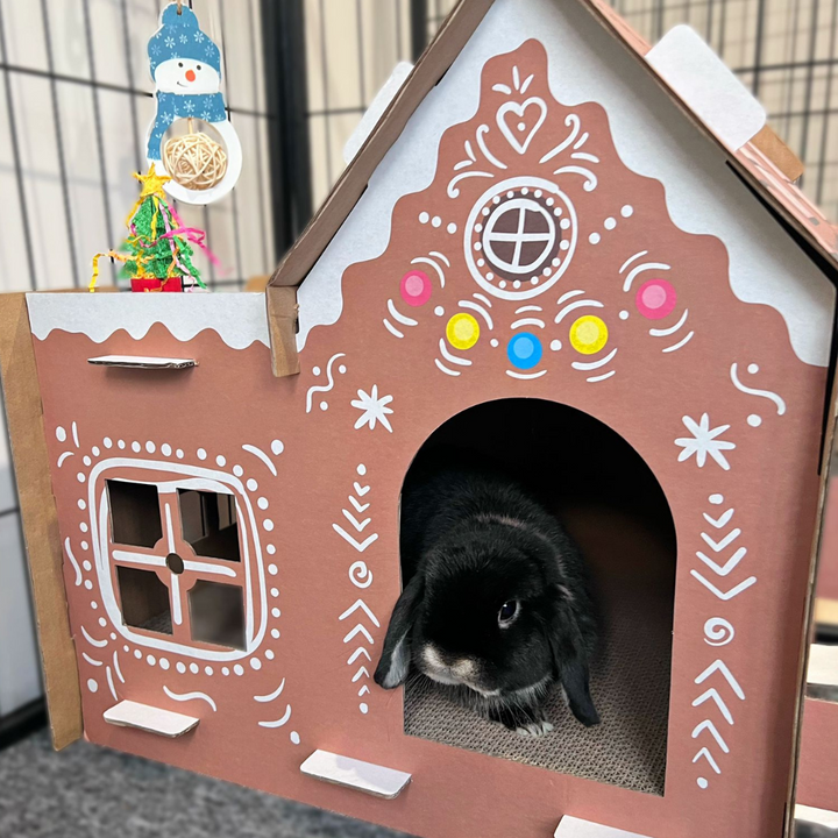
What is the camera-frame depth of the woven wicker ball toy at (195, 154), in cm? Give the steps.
Edges: (169, 138), (218, 183)
Real size parallel to the image plane ~ 7.0 cm
Size in pixels = sqrt((218 - 169)**2 + (183 - 138)**2) = 67 px
Focal length ~ 720 px
Distance from the camera = focal length * real size / size in pixels = 720 * 7.0 / 67 = 75.2 cm
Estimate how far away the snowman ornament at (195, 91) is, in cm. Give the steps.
Edges: (191, 8), (191, 205)
Real size parallel to the image plane ~ 20.6 cm
Size in pixels = 205 - 8 = 197 px
Distance from the camera = focal length * real size / size in pixels = 720 * 20.6 / 197 = 75.3 cm
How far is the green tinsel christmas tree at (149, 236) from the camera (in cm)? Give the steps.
Edges: (152, 165), (151, 291)
Real size parallel to the image plane ~ 13.5 cm
Size in pixels = sqrt((152 - 151)**2 + (291 - 165)**2) = 126 px
Distance from the camera = focal length * real size / size in pixels = 720 * 13.5 / 126 = 77.1 cm
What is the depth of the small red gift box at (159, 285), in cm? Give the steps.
Edges: (130, 284), (182, 284)
Real size parallel to the image plane ~ 5.6 cm
Size in pixels = 182 - 130 = 52 px
Distance from the camera = focal length * real size / size in pixels = 720 * 5.6 / 52 = 77.5 cm
